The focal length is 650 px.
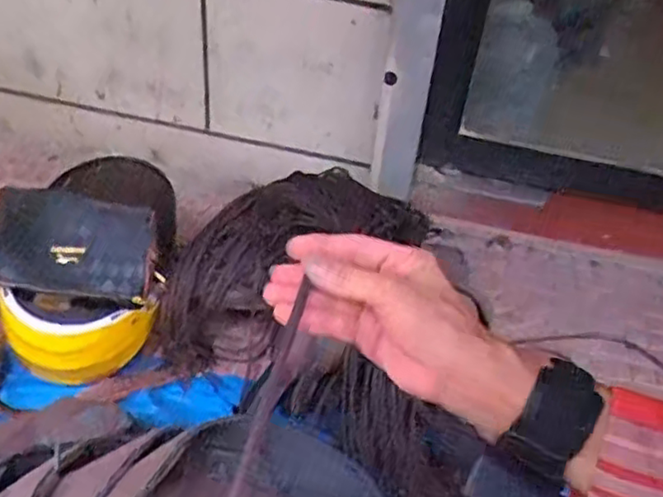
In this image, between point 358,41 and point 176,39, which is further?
point 176,39

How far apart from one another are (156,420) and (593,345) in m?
0.740

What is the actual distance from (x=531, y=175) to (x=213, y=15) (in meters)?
0.782

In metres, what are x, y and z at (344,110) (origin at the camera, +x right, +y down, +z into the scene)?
(0.024, -0.253, 1.192)

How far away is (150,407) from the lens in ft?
3.050

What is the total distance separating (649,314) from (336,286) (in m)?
1.221

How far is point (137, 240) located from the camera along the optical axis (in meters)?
0.942

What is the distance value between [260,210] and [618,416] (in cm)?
76.7

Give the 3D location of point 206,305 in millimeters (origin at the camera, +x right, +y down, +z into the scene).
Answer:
(-188, 86, 995)

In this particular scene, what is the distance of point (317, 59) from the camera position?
3.707 feet

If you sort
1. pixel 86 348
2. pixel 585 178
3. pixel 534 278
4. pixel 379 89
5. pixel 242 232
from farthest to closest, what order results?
pixel 585 178 > pixel 534 278 > pixel 379 89 > pixel 242 232 > pixel 86 348

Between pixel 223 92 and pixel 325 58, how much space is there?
0.235 meters

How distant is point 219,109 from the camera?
1.279 m

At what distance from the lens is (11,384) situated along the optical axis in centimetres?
95.2

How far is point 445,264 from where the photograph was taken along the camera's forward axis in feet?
3.747

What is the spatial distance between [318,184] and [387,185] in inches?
13.75

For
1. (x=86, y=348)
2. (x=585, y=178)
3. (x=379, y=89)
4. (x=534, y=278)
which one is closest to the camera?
(x=86, y=348)

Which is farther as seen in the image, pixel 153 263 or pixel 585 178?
pixel 585 178

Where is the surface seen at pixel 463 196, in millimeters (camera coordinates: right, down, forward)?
(268, -106, 1321)

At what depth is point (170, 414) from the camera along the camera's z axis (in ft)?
3.116

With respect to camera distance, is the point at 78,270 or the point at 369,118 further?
the point at 369,118

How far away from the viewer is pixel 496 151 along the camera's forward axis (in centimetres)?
143.9

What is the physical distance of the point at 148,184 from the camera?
41.10 inches
